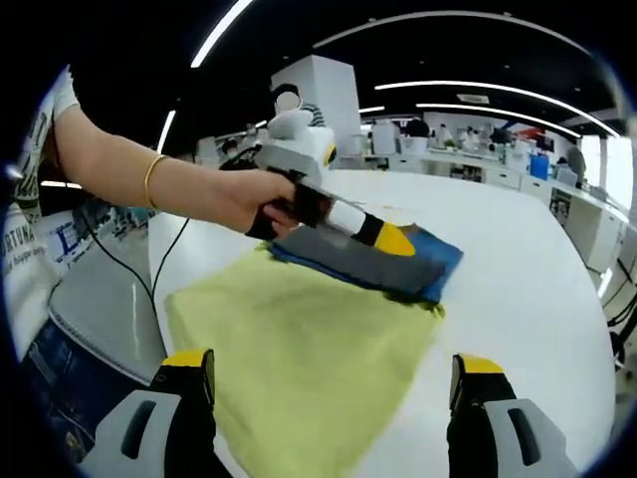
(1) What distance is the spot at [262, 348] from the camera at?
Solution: I'd estimate 19.9 cm.
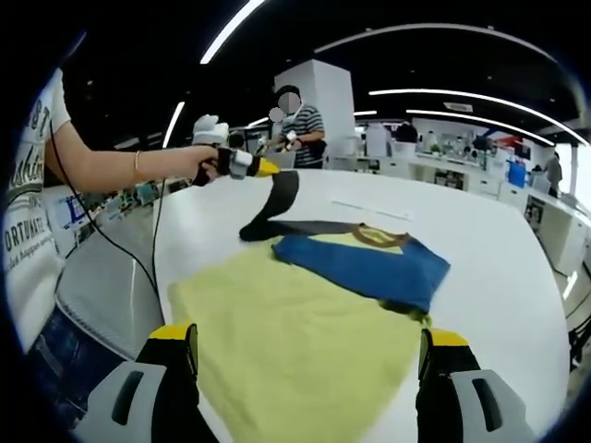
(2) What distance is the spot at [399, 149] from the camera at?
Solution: I'd estimate 212.1 cm.
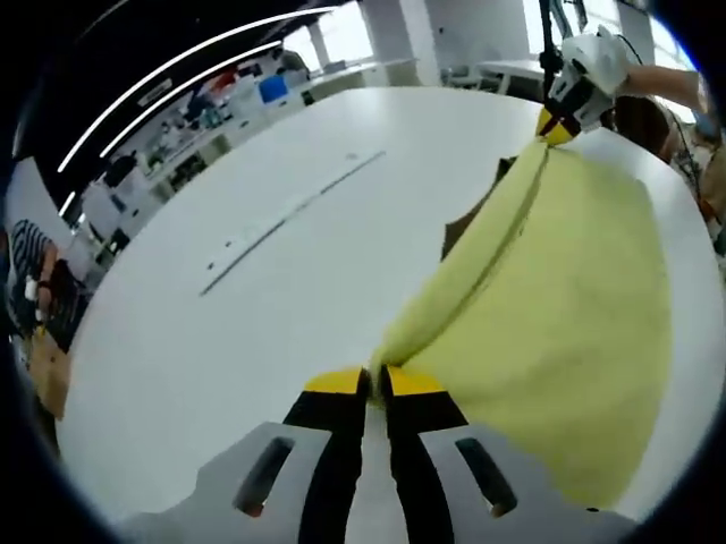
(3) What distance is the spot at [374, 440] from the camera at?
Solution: I'd estimate 10.4 cm.
